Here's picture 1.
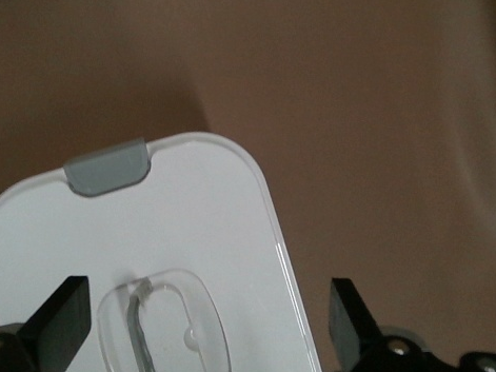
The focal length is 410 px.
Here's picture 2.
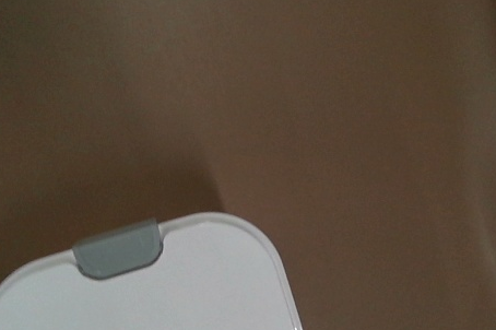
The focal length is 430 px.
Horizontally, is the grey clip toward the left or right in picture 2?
left

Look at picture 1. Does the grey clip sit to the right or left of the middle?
left

